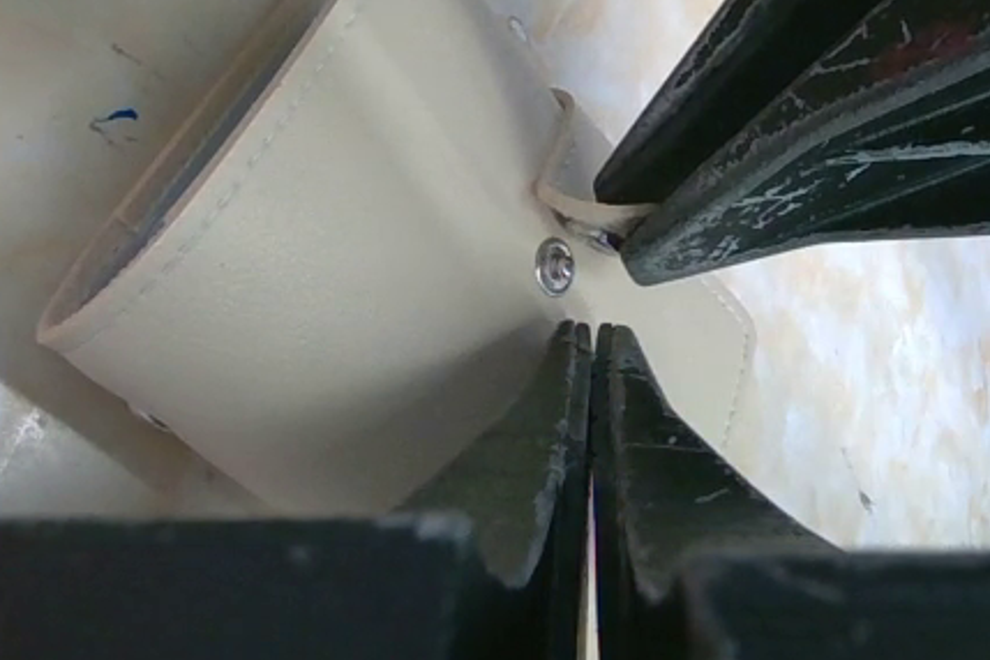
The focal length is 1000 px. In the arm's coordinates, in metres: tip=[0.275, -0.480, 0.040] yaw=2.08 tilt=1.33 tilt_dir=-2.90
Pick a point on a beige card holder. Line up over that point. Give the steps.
Beige card holder: at (305, 308)
Where the gripper would land: (466, 371)
Offset right in the picture ≈ -0.047 m
Offset up in the picture ≈ -0.002 m
Picture right, in the arm's axes = (cos(yaw), sin(yaw)) = (cos(2.08), sin(2.08)) = (-0.487, 0.873)
Picture up, in the arm's axes = (-sin(yaw), cos(yaw)) = (-0.873, -0.487)
Move = offset right × picture right + offset up × picture up = -0.047 × (-0.487, 0.873) + (-0.002) × (-0.873, -0.487) = (0.025, -0.040) m
New position = tip + move = (0.275, -0.480) + (0.025, -0.040) = (0.300, -0.520) m
Length of the move = √(0.025² + (-0.040)²) = 0.047 m
Already lined up (within 0.02 m)? 0.047 ≥ 0.02, so no
